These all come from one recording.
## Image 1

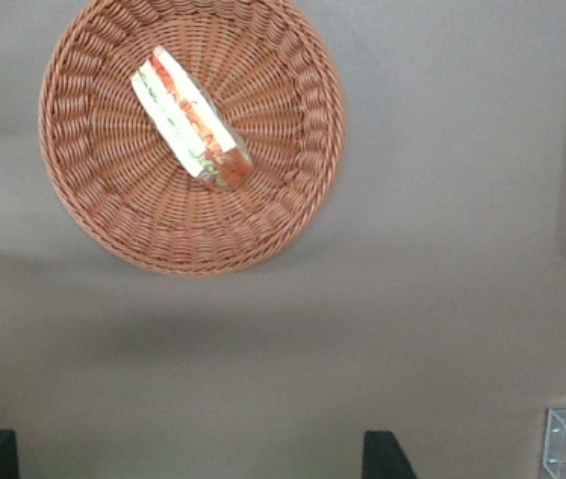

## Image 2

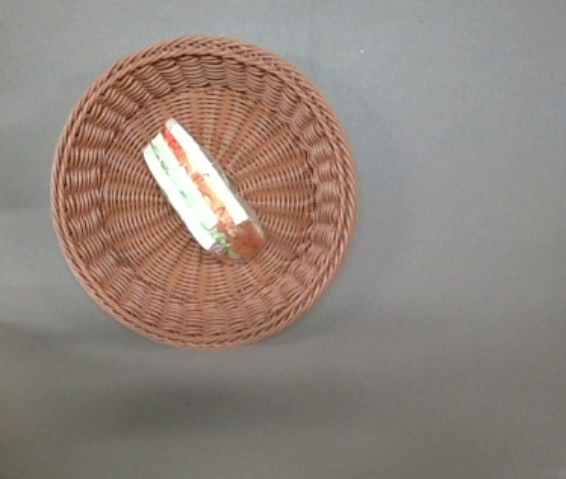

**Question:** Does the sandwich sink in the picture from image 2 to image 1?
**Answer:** no

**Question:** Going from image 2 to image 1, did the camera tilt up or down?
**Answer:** down

